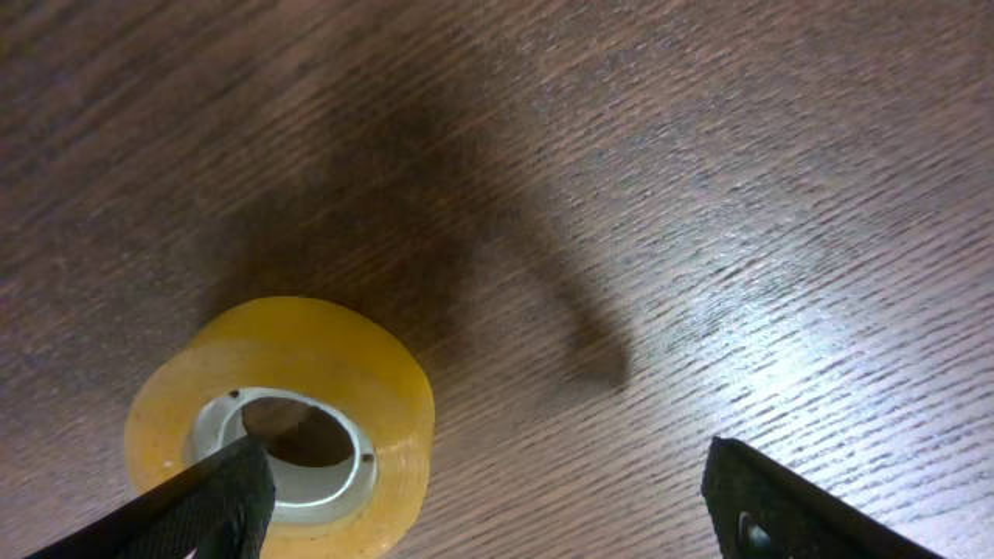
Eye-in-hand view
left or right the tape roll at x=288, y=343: left
